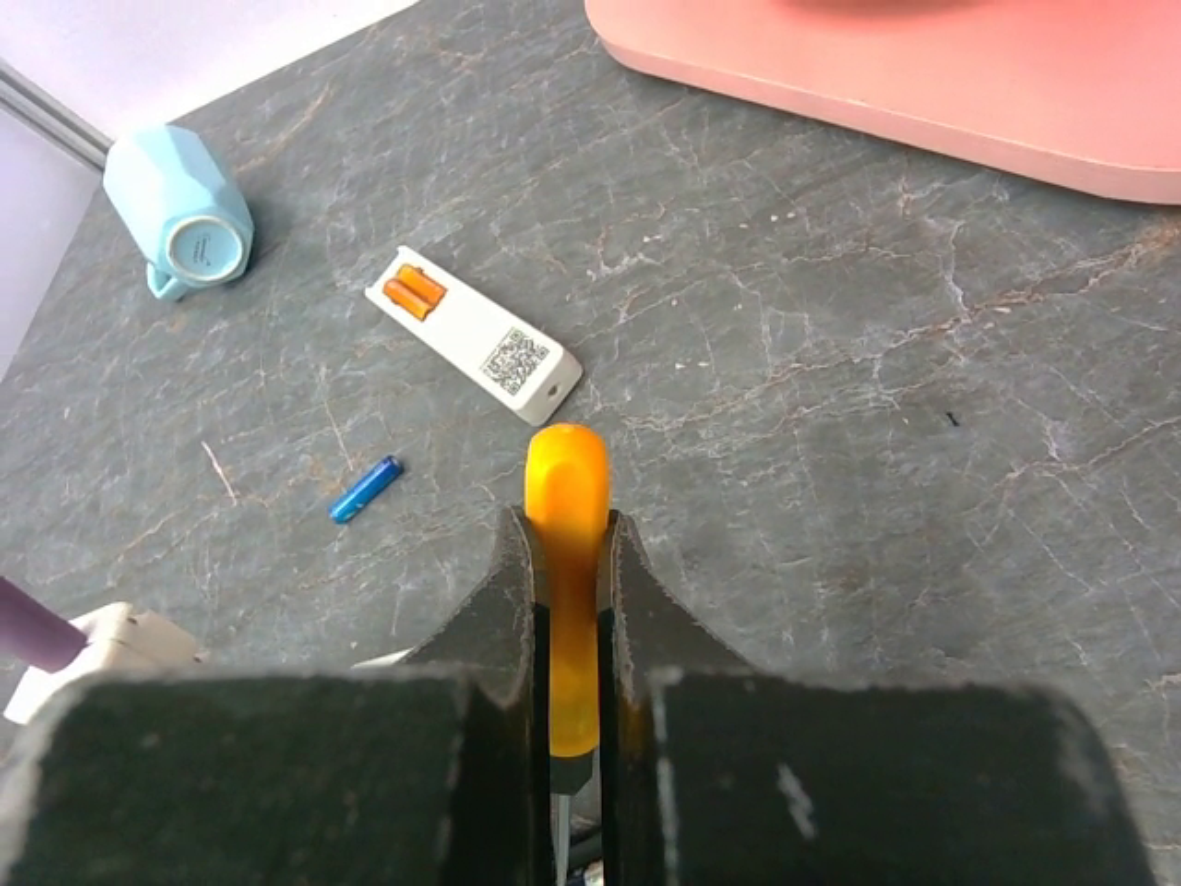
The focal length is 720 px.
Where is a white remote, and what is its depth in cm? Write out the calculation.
Position in the image: (513, 360)
Opposite edges: (450, 363), (495, 304)
Apparent size = √((495 - 450)² + (363 - 304)²) = 74 px
Physical size ≈ 3.5 cm
Distance = focal length × physical size / apparent size = 720 × 3.5 / 74 = 34.1 cm
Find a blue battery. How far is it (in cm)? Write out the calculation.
Position in the image: (388, 469)
Opposite edges: (333, 520), (397, 461)
Apparent size = √((397 - 333)² + (520 - 461)²) = 87 px
Physical size ≈ 4.4 cm
Distance = focal length × physical size / apparent size = 720 × 4.4 / 87 = 36.4 cm
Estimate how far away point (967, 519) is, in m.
0.23
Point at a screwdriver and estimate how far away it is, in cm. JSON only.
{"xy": [567, 488], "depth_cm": 12.9}
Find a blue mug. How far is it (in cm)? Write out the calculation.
Position in the image: (178, 202)
Opposite edges: (144, 130), (215, 284)
Apparent size = √((215 - 144)² + (284 - 130)²) = 170 px
Physical size ≈ 11.8 cm
Distance = focal length × physical size / apparent size = 720 × 11.8 / 170 = 50.0 cm
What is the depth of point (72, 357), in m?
0.59
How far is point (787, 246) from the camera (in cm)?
30.0
